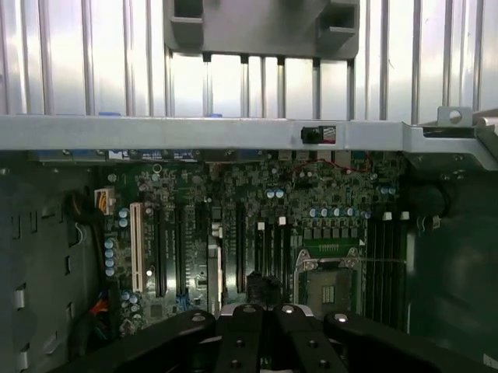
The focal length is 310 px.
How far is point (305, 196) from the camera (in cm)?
32.4
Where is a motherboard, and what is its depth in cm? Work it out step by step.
Position in the image: (267, 231)
Endpoints: (105, 250), (368, 226)
Span in the image = √((368 − 105)² + (250 − 226)²) = 264 px
Physical span ≈ 27.4 cm
Distance from the camera = focal length × physical span / span in the image = 310 × 27.4 / 264 = 32.2 cm
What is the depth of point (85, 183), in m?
0.28
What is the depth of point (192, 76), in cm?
31.9
